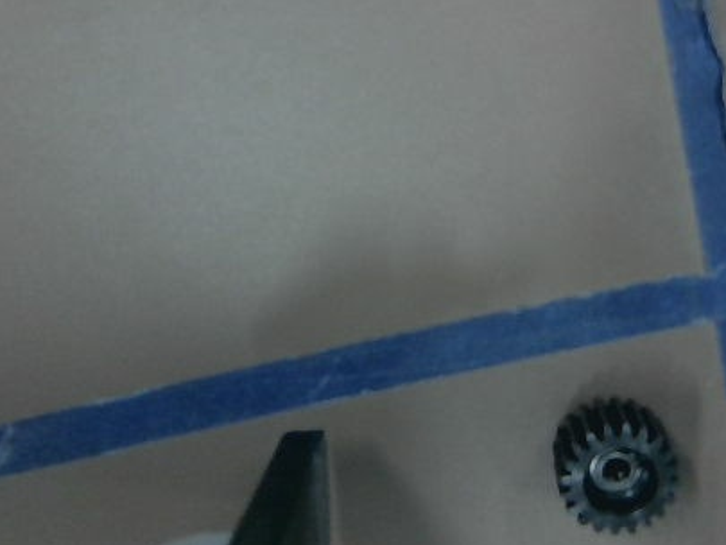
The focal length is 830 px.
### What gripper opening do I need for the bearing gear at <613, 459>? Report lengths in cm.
Probably around 2.2 centimetres.

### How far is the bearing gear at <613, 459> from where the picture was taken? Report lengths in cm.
The camera is 15.3 centimetres from the bearing gear at <613, 459>.

